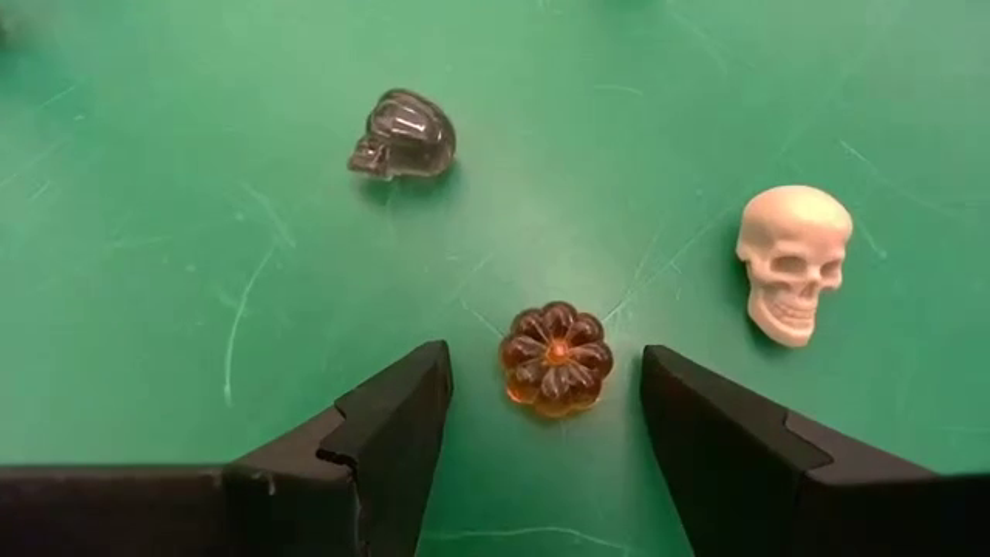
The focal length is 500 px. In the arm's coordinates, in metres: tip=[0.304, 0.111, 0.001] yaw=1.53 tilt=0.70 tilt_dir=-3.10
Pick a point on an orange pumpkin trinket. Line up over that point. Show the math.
Orange pumpkin trinket: pixel (556, 359)
Where the gripper would land: (549, 365)
Gap right in the image ≈ 0.001 m
Gap up in the image ≈ 0.000 m
Image right, in the arm's axes = (cos(yaw), sin(yaw)) = (cos(1.53), sin(1.53)) = (0.041, 0.999)
Image up, in the arm's axes = (-sin(yaw), cos(yaw)) = (-0.999, 0.041)
Move = gap right × image right + gap up × image up = 0.001 × (0.041, 0.999) + 0.000 × (-0.999, 0.041) = (0.000, 0.001) m
New position = tip + move = (0.304, 0.111) + (0.000, 0.001) = (0.304, 0.112) m
Length of the move = √(0.000² + 0.001²) = 0.001 m
Lined up before the move (within 0.02 m)? 0.001 < 0.02, so yes
